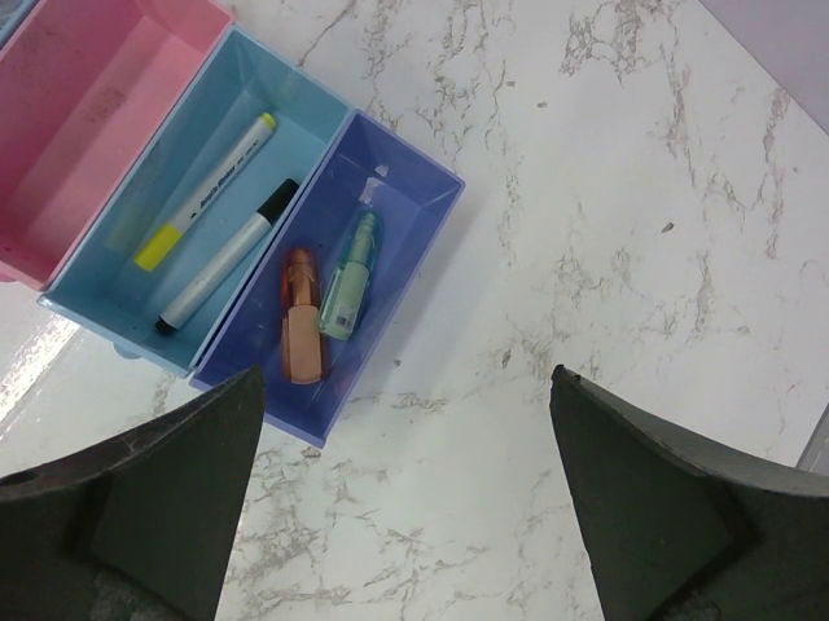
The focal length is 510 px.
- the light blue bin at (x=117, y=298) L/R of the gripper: Left.
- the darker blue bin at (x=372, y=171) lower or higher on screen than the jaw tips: Higher.
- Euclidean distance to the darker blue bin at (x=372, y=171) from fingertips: 219 mm.
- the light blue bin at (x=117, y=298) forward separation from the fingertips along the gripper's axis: 122 mm.
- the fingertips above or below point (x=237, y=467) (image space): Above.
